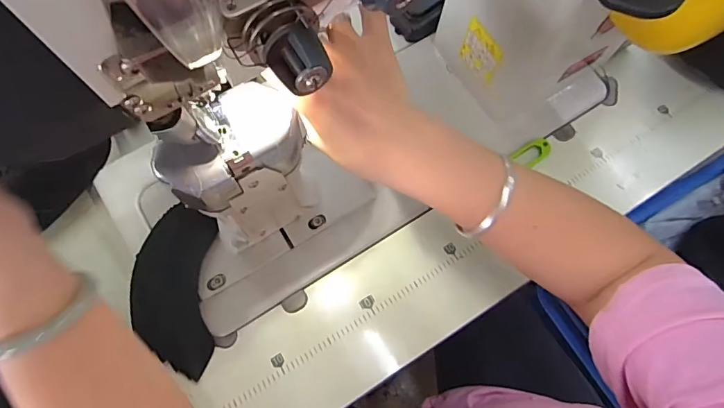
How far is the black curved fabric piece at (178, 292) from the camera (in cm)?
43.3
